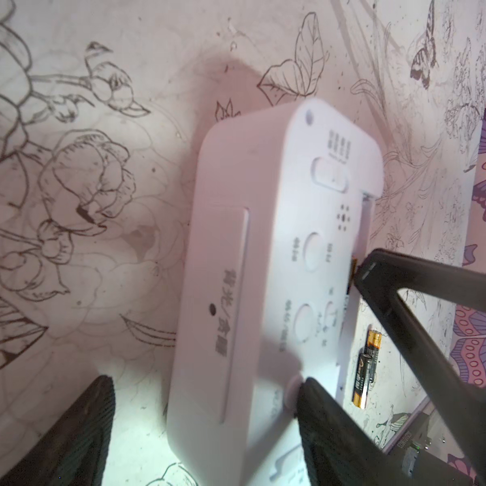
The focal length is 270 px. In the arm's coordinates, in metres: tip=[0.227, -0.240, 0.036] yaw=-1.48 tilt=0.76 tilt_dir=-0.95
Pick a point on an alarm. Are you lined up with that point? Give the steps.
Alarm: pixel (272, 273)
Where the gripper would land, going straight down: (206, 393)
Gap right in the picture: about 0.006 m
Gap up in the picture: about 0.044 m
Picture right, in the arm's axes = (cos(yaw), sin(yaw)) = (cos(-1.48), sin(-1.48)) = (0.091, -0.996)
Picture up, in the arm's axes = (-sin(yaw), cos(yaw)) = (0.996, 0.091)
Move = gap right * picture right + gap up * picture up = 0.006 * (0.091, -0.996) + 0.044 * (0.996, 0.091) = (0.044, -0.002) m
Goal = tip + move = (0.227, -0.240) + (0.044, -0.002) = (0.271, -0.242) m
Distance to move = sqrt(0.044^2 + (-0.002)^2) = 0.044 m
Lined up (within 0.02 m)? 0.044 >= 0.02, so no
